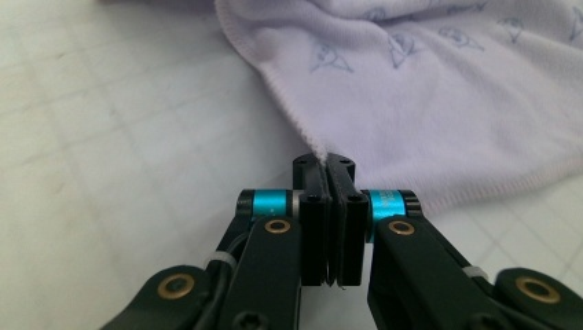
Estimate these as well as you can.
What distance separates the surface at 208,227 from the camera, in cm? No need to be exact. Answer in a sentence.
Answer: The surface at 208,227 lies at roughly 10 centimetres from the camera.
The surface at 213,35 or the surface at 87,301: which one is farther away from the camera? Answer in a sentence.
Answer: Comparing the surface at 213,35 with the surface at 87,301, the object at greater depth is the surface at 213,35.
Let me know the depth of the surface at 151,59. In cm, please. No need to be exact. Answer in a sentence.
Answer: The depth of the surface at 151,59 is 14 centimetres.
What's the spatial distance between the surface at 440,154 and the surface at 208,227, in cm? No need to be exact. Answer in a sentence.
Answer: The distance from the surface at 440,154 to the surface at 208,227 is 10 centimetres.
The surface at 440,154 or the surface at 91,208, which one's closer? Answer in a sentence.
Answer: Of the two, the surface at 91,208 and the surface at 440,154, the one nearest the camera is the surface at 91,208.
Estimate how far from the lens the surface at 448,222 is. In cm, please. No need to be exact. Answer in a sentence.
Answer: Relative to the camera, the surface at 448,222 sits at a depth of 11 centimetres.
